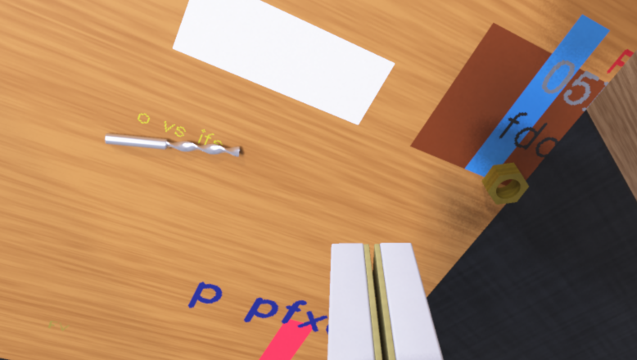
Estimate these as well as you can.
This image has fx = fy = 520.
Q1. distance from camera to the nut seen at column 508, row 190?
A1. 11.2 inches

Q2. Of the point at column 246, row 338 and the point at column 51, row 74, which is a longer way from the camera?
A2. The point at column 246, row 338

Q3. Camera distance of the point at column 612, row 301?
A3. 13.9 inches

Q4. Tell me how far it is between the point at column 51, row 74 and the point at column 549, row 203.
A4. 10.5 inches

Q5. Estimate, in the real 3D scene, the distance from the nut seen at column 508, row 190 to the point at column 314, row 301.
A5. 5.3 inches

Q6. What's the z-distance of the point at column 607, row 220 from the camera?
A6. 12.2 inches

